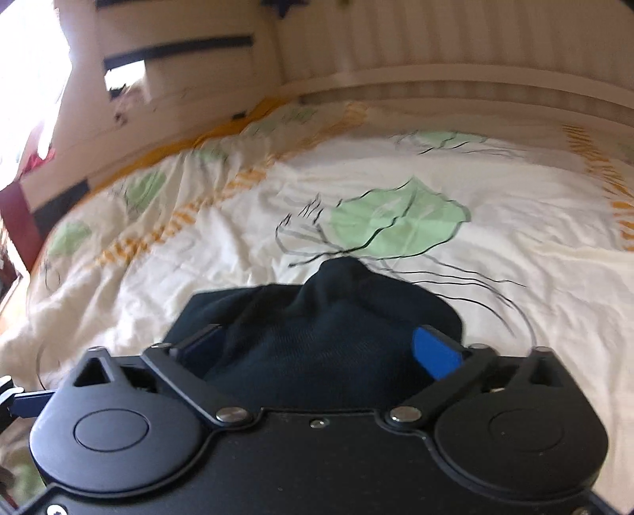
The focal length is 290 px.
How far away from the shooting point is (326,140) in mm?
887

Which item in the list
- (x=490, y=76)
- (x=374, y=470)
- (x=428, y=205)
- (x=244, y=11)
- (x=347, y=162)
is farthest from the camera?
(x=244, y=11)

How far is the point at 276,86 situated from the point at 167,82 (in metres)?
0.561

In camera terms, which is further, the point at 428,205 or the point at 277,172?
the point at 277,172

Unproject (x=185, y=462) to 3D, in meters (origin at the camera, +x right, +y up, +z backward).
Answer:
(-0.024, -0.037, -0.039)

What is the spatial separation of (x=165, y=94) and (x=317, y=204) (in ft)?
2.789

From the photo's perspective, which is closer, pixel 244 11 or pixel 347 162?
pixel 347 162

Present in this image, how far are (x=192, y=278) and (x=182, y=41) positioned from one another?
41.82 inches

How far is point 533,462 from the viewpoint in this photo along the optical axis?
3.3 centimetres

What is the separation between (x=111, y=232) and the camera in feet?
1.743

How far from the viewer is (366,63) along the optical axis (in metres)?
1.030

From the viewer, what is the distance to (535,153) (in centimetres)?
53.1

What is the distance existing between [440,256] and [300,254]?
173 mm

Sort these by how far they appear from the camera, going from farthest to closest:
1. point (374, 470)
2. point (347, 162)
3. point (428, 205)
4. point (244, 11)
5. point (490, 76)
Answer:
point (244, 11) → point (490, 76) → point (347, 162) → point (428, 205) → point (374, 470)

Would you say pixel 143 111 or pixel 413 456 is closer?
pixel 413 456

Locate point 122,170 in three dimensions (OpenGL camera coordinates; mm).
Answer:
(-654, 291, -781)

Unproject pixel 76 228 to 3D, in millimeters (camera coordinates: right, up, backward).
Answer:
(-557, 69, -500)

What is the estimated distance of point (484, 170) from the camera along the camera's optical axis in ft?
1.578

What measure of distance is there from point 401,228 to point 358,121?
2.635 ft

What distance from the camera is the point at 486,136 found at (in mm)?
674

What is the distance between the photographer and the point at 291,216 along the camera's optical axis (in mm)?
466

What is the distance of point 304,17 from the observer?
101.9 cm

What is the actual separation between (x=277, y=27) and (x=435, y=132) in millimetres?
1007
